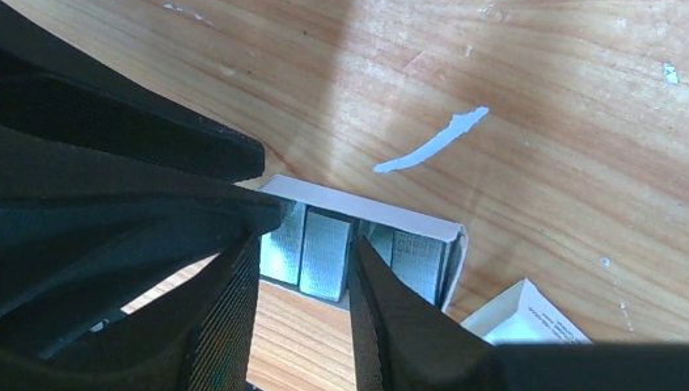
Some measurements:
Locate the small white tray and estimate the distance from the camera (m). Not visible? Then just say 'unknown'.
=> column 364, row 205, 0.154 meters
